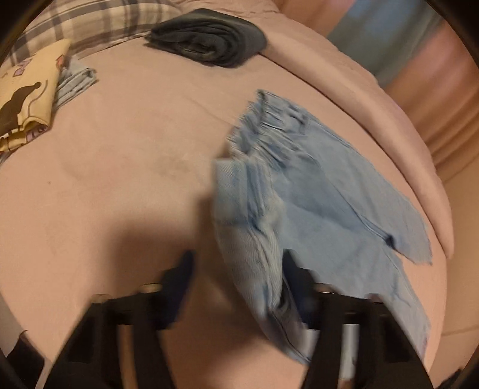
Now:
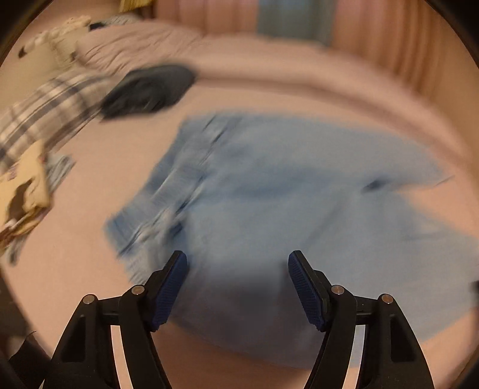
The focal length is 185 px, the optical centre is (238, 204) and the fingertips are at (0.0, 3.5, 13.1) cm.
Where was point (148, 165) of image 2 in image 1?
[201, 123]
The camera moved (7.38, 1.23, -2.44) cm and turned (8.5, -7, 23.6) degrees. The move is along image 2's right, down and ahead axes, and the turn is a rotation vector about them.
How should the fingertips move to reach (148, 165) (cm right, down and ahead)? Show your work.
In image 1: (201, 123)
Lens distortion: too large to triangulate
Estimated depth: about 20.7 cm
Right of the camera: about -11.2 cm
Down from the camera: about -4.9 cm
From the fingertips = (right, down, depth) - fingertips = (-11.2, -4.9, 20.7) - (0.0, 3.5, 13.1) = (-11.2, -8.4, 7.6) cm
Is that point where the fingertips would close? no
